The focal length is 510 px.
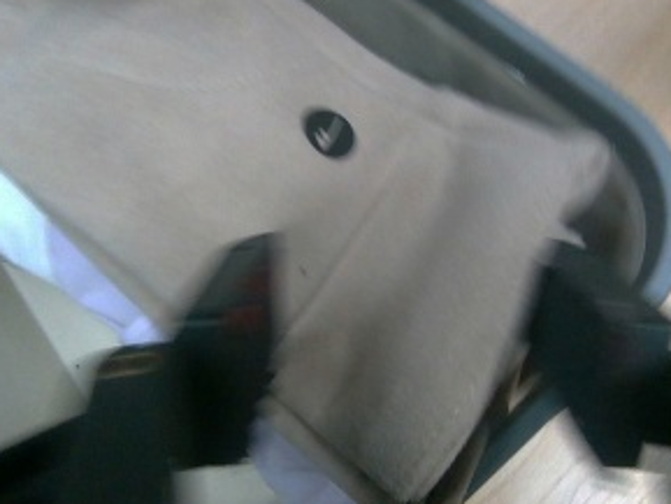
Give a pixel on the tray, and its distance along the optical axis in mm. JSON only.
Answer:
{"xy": [635, 168], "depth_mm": 112}

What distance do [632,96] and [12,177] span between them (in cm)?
22.0

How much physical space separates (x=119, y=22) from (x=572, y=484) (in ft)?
0.632

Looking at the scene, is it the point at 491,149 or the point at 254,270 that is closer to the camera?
the point at 254,270

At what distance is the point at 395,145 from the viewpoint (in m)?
0.127

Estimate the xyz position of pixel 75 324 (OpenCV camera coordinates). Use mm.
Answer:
(-112, 31, 222)

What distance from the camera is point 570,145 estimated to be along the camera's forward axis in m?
0.115

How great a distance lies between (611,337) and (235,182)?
0.088 m

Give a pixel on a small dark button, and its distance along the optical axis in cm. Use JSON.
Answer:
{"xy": [326, 135], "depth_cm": 12.8}

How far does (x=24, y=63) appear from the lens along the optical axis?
128mm

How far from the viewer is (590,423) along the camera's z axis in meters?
0.074

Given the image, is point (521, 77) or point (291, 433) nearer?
point (291, 433)

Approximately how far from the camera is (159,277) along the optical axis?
10.9cm

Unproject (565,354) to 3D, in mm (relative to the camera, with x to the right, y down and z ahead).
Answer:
(38, 17, 81)

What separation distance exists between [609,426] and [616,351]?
0.011 meters

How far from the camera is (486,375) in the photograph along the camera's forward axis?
9.2cm

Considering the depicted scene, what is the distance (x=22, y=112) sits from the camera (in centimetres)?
12.3

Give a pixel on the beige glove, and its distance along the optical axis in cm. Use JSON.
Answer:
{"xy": [249, 154], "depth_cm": 12.5}

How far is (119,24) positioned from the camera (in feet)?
0.430
